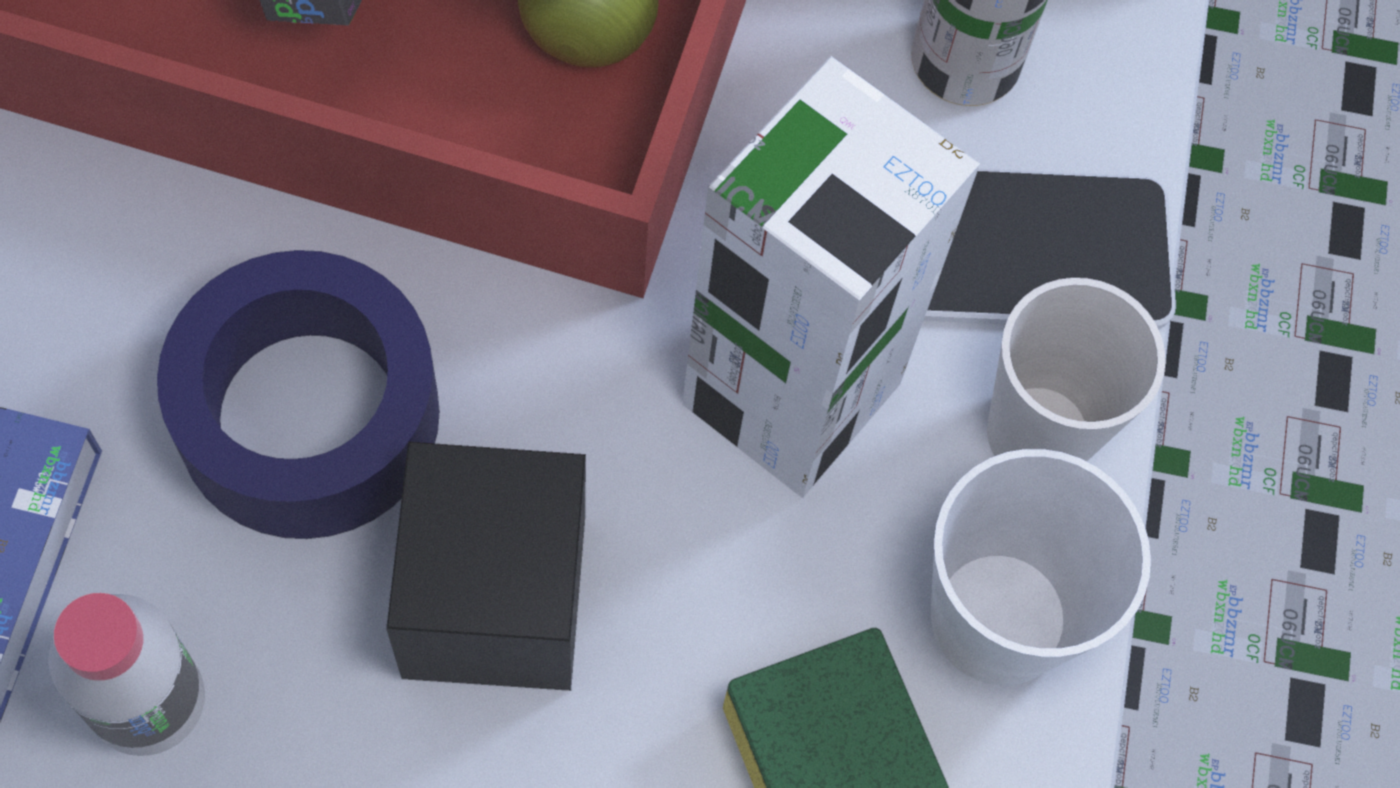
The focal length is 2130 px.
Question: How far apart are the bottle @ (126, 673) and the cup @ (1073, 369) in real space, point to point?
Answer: 41.4 centimetres

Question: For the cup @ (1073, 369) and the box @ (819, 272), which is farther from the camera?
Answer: the cup

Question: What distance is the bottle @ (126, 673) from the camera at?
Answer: 79.2 centimetres

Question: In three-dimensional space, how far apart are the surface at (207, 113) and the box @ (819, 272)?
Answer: 31.9 centimetres

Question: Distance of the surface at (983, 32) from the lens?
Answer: 93.8 centimetres

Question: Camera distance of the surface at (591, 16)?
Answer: 94.4 centimetres

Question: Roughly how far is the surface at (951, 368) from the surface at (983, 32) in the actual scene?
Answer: 14.9 centimetres

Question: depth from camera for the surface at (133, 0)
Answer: 99.6 centimetres

